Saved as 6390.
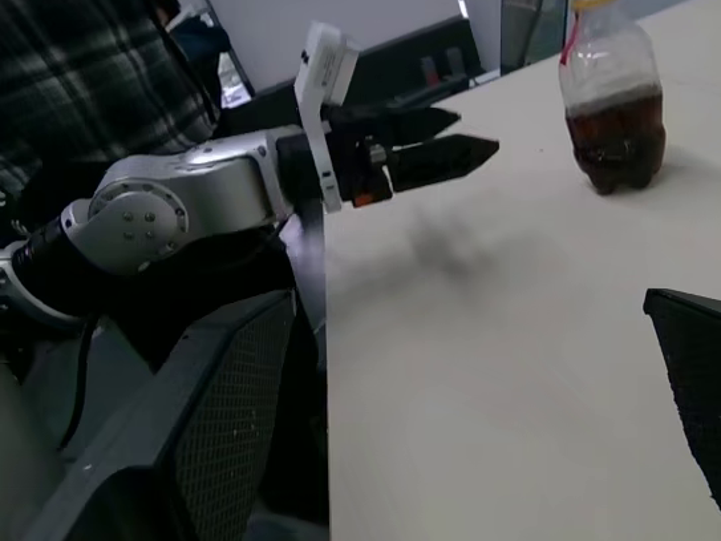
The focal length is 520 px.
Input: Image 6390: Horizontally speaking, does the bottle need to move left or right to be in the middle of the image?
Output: left
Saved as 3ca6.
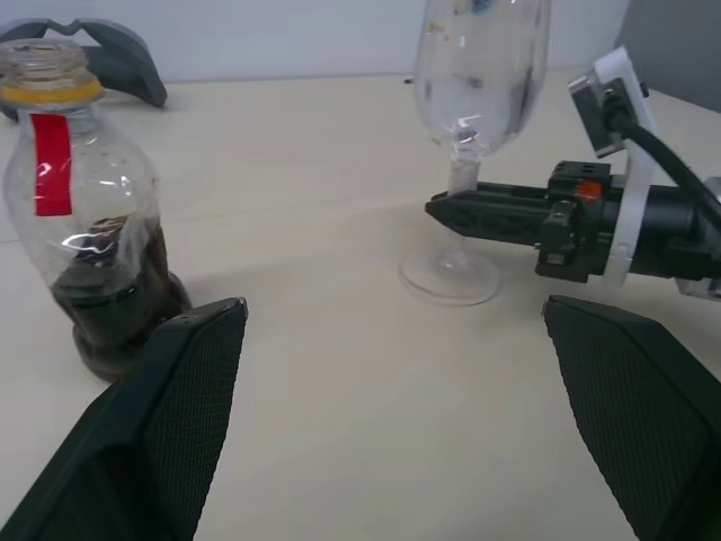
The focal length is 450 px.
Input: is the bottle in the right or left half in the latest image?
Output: left
